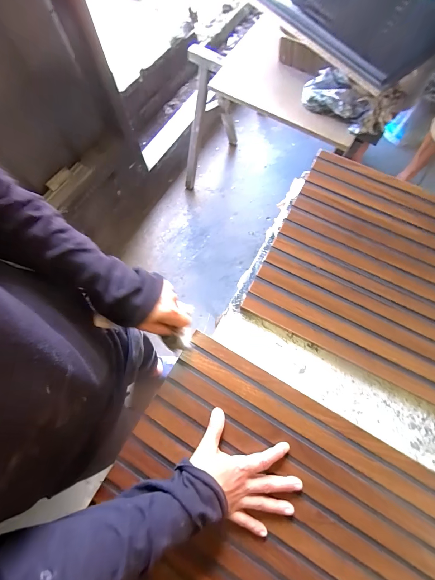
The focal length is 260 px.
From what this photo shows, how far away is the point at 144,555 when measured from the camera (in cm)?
24.9

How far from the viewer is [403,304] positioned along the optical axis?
0.44 meters

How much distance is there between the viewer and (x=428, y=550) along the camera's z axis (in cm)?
34.3

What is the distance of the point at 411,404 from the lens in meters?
0.41

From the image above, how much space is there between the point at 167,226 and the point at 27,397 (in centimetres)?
129.5

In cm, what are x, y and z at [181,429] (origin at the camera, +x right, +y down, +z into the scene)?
(-5.4, 20.9, 38.6)

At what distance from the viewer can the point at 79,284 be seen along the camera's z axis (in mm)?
341

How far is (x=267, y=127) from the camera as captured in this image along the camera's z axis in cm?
165.8

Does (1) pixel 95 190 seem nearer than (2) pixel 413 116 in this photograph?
Yes

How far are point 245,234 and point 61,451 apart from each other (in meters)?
1.29

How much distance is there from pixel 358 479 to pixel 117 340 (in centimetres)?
42.6

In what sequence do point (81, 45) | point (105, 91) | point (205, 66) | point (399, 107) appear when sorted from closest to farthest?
point (81, 45) → point (105, 91) → point (205, 66) → point (399, 107)

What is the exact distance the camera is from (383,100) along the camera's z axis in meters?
0.89

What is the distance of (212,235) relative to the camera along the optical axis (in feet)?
4.67

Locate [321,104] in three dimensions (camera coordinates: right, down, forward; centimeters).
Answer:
(35.9, -63.8, 89.0)

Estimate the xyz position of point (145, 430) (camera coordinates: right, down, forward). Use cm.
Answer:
(-10.8, 21.0, 38.7)

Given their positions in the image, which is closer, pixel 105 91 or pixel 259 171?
pixel 105 91

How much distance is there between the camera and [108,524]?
25.1 centimetres

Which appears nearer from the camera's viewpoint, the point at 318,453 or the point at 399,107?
the point at 318,453

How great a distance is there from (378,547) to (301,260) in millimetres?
420

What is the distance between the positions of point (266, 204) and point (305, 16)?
0.74 m

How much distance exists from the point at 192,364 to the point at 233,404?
8.7 cm

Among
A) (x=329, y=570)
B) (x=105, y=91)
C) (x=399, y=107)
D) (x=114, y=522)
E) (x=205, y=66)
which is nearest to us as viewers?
(x=114, y=522)
